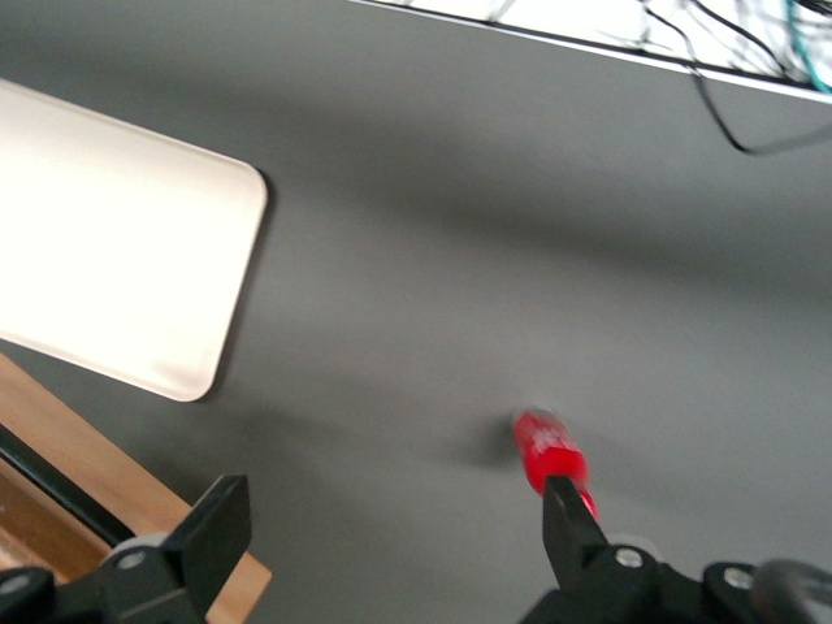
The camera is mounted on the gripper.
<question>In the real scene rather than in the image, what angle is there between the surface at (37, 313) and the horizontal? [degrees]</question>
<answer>1 degree</answer>
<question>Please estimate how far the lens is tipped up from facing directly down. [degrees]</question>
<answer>6 degrees</answer>
